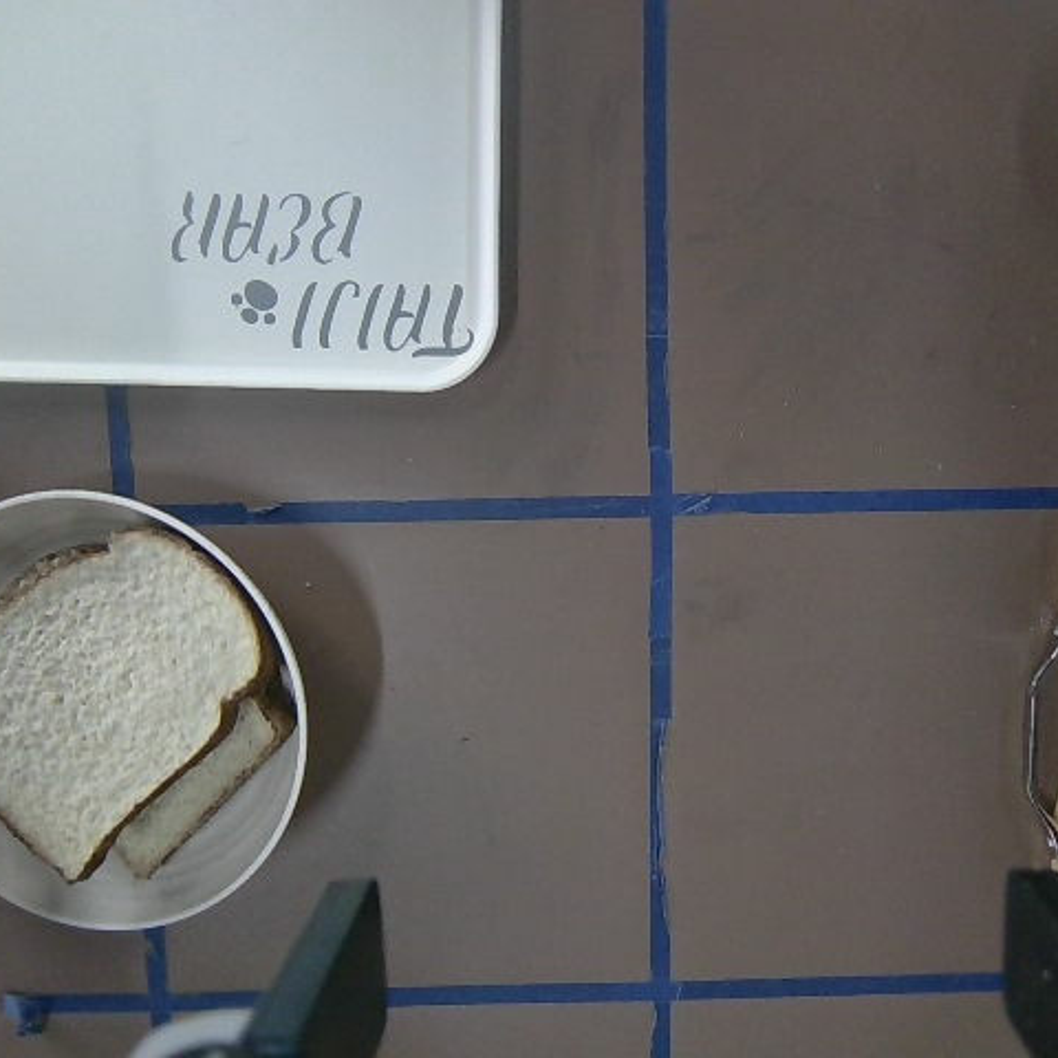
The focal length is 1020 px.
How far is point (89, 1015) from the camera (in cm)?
49.7
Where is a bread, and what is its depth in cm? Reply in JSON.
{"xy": [109, 671], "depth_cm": 43.7}
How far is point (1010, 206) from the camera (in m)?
0.456
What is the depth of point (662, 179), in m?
0.452
